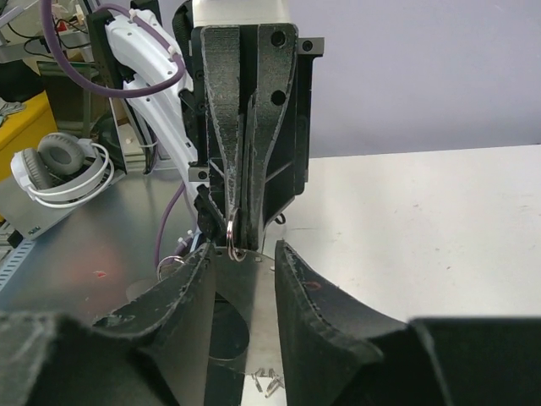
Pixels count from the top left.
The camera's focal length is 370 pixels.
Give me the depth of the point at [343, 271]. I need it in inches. Approximately 21.6 inches.
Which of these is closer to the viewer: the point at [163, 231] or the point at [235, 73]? The nearer one is the point at [235, 73].
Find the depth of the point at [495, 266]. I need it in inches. Maybe 20.6 inches.
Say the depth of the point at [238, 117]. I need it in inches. Around 8.2 inches.
